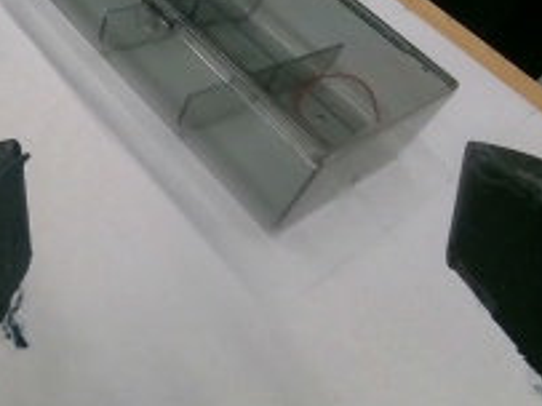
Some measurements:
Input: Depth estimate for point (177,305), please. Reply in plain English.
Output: Looking through the camera, point (177,305) is about 7.9 inches away.
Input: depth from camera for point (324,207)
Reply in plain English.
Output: Point (324,207) sits 10.5 inches from the camera.
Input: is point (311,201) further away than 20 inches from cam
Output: no
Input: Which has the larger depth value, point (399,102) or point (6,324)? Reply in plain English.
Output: Of point (399,102) and point (6,324), the one farther from the camera is point (399,102).
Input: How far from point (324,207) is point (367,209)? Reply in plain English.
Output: distance from point (367,209) to point (324,207) is roughly 0.9 inches
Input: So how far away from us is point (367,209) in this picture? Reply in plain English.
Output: The distance from the camera to point (367,209) is 11.0 inches.
